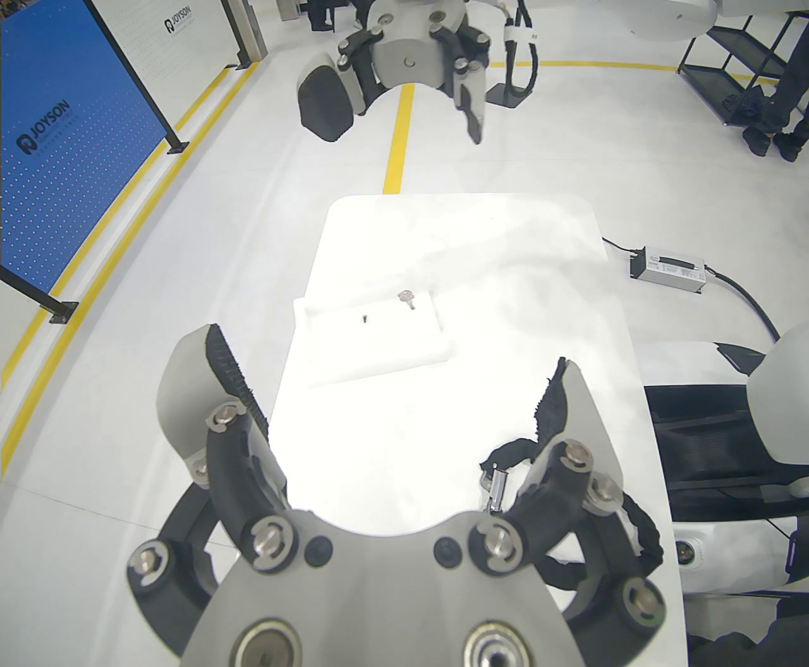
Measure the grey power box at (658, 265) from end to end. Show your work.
Real size ≈ 29.2 cm
Endpoints: (630, 259), (705, 277)
Size in the image = √((705 - 630)² + (277 - 259)²) = 77 px
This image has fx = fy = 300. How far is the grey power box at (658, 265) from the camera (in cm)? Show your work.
Distance from the camera = focal length · real size / size in the image = 300 · 29.2 / 77 = 113.8 cm
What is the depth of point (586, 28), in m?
2.531
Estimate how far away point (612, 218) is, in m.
1.456
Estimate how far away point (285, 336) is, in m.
1.324
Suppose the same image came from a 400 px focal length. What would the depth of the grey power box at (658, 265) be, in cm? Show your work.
Distance from the camera = focal length · real size / size in the image = 400 · 29.2 / 77 = 151.7 cm
